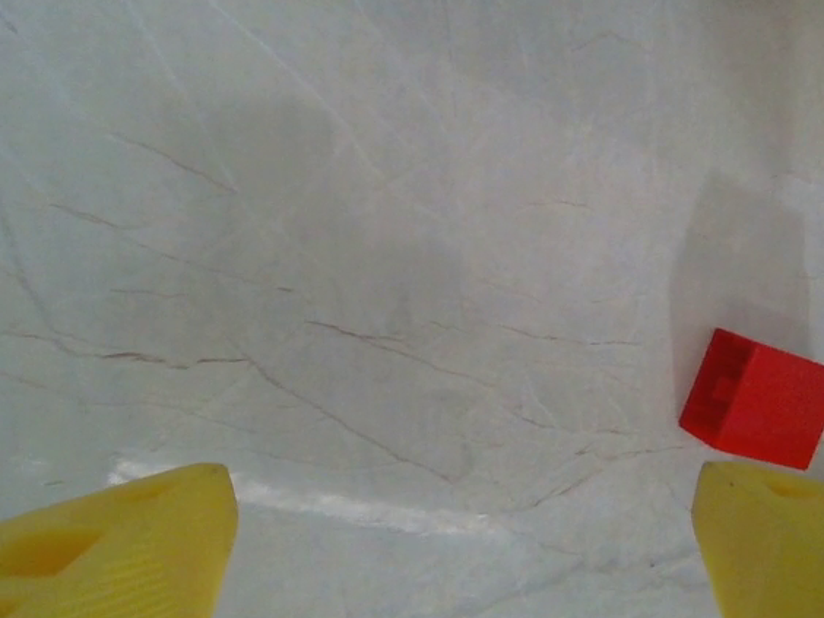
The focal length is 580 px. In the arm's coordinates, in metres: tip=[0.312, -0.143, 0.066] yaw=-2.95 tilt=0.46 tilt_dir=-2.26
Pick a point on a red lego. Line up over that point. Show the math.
Red lego: at (761, 402)
Going straight down, the gripper lands at: (390, 393)
Error right in the image ≈ 0.099 m
Error up in the image ≈ -0.011 m
Image right, in the arm's axes = (cos(yaw), sin(yaw)) = (cos(-2.95), sin(-2.95)) = (-0.982, -0.190)
Image up, in the arm's axes = (-sin(yaw), cos(yaw)) = (0.190, -0.982)
Move = error right · image right + error up · image up = 0.099 · (-0.982, -0.190) + (-0.011) · (0.190, -0.982) = (-0.099, -0.008) m
Target = tip + move = (0.312, -0.143) + (-0.099, -0.008) = (0.213, -0.151) m
Length of the move = √((-0.099)² + (-0.008)²) = 0.099 m
Lined up already (within 0.02 m)? 0.099 ≥ 0.02, so no
